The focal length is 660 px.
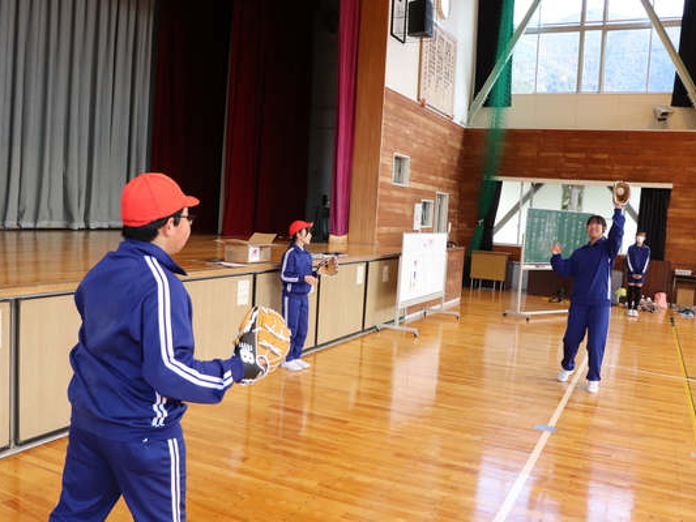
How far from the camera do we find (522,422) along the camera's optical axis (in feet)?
16.3

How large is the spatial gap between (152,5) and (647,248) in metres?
9.93

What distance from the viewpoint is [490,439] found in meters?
4.53

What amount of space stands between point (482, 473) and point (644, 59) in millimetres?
12664

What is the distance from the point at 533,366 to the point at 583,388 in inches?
35.5

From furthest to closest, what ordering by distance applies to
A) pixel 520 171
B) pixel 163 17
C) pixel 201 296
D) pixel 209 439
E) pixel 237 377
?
pixel 520 171 > pixel 163 17 > pixel 201 296 > pixel 209 439 > pixel 237 377

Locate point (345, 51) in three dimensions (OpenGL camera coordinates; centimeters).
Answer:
(-4, 308, -967)

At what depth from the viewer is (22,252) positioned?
5.86 m

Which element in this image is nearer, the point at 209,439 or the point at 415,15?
the point at 209,439

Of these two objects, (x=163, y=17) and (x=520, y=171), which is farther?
(x=520, y=171)

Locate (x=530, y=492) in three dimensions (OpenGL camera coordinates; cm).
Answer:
(100, -127, -363)

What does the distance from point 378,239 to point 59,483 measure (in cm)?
712

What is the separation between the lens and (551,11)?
14711mm

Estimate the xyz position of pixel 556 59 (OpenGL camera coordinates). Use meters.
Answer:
(4.62, 4.46, -14.60)

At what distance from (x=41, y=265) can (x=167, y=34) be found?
8.11 metres

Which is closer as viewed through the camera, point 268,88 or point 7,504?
point 7,504

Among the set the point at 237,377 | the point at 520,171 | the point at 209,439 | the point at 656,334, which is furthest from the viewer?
the point at 520,171

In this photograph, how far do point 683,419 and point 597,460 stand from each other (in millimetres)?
1496

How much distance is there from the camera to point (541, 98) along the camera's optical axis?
47.6 ft

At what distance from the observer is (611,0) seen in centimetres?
1422

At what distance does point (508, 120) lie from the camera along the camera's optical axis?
1475cm

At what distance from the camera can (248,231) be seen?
495 inches

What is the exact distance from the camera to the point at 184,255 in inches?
257
